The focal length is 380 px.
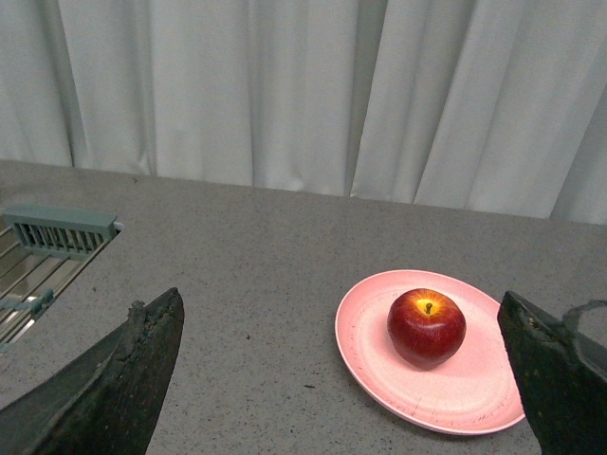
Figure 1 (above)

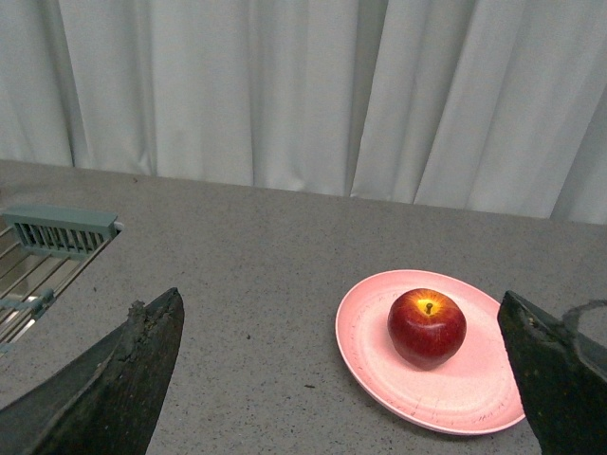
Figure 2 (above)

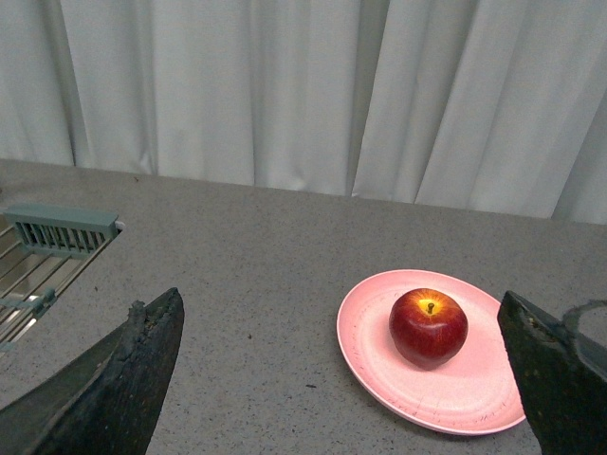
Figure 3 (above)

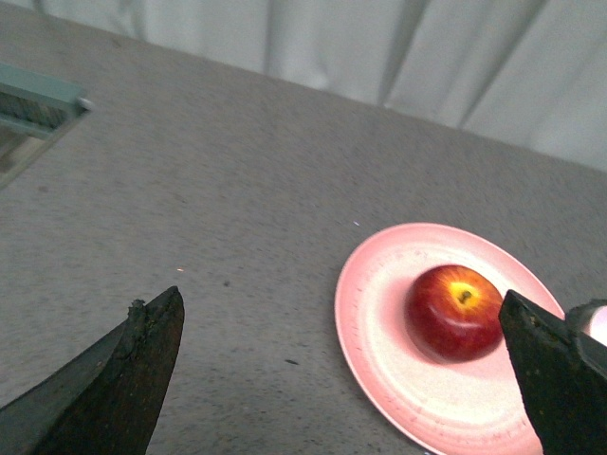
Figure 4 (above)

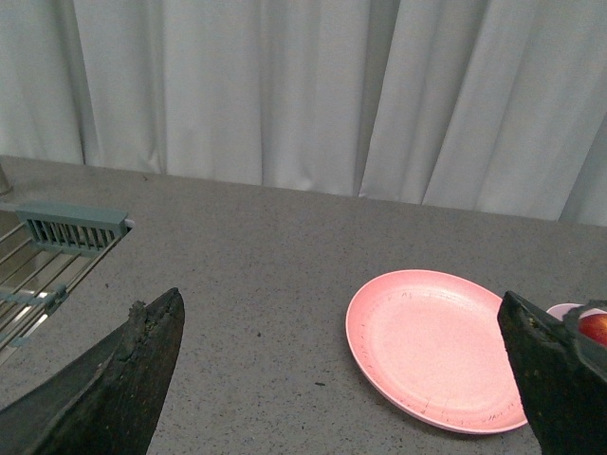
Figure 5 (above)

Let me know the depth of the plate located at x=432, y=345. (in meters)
0.449

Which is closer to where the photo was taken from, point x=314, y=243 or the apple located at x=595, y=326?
apple located at x=595, y=326

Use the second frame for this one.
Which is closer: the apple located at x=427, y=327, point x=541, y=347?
point x=541, y=347

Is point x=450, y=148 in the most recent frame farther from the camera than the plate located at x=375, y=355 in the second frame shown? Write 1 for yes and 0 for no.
1

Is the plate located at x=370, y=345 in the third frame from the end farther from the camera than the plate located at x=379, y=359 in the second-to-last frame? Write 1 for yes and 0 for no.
1

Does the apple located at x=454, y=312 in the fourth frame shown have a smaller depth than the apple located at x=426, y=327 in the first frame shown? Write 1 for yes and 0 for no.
1

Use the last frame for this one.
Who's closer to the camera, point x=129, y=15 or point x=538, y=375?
point x=538, y=375

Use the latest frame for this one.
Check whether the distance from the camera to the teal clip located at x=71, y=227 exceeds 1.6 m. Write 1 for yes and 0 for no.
0

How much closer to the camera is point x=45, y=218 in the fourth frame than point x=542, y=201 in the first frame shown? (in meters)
0.340

